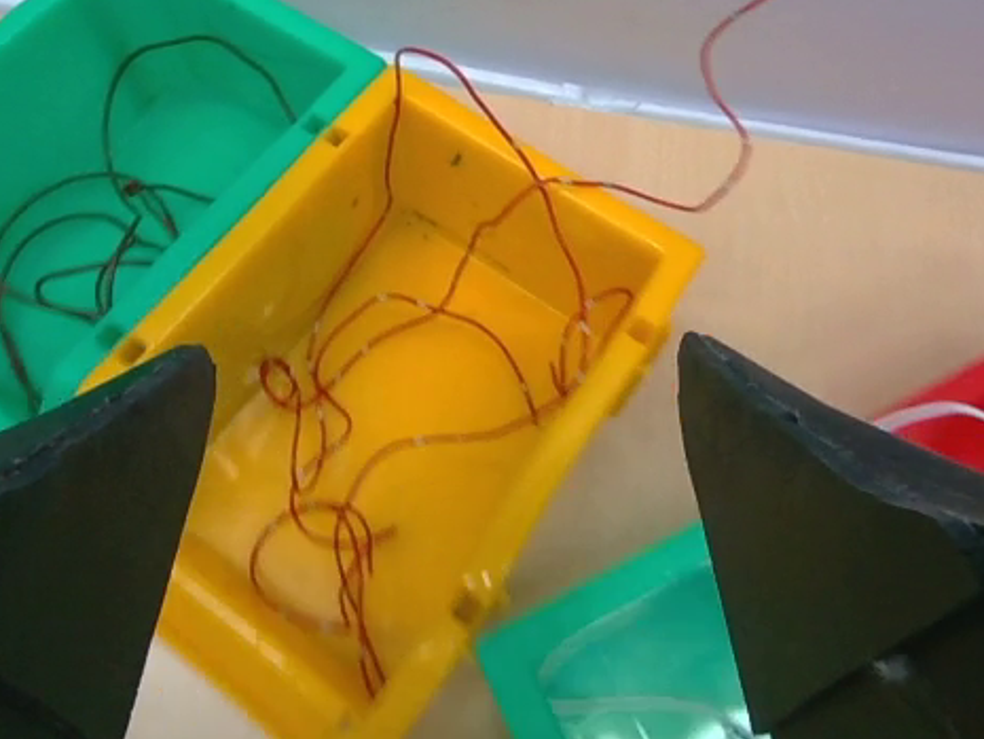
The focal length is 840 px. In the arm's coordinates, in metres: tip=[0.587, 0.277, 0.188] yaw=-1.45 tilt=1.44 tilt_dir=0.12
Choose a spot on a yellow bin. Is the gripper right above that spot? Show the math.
Yellow bin: at (464, 500)
Where the gripper would land: (450, 554)
Gap right in the image ≈ 0.004 m
Gap up in the image ≈ 0.017 m
Image right, in the arm's axes = (cos(yaw), sin(yaw)) = (cos(-1.45), sin(-1.45)) = (0.121, -0.993)
Image up, in the arm's axes = (-sin(yaw), cos(yaw)) = (0.993, 0.121)
Move = gap right × image right + gap up × image up = 0.004 × (0.121, -0.993) + 0.017 × (0.993, 0.121) = (0.017, -0.002) m
New position = tip + move = (0.587, 0.277) + (0.017, -0.002) = (0.604, 0.275) m
Distance to move = √(0.017² + (-0.002)²) = 0.017 m
Lined up (within 0.02 m)? 0.017 < 0.02, so yes
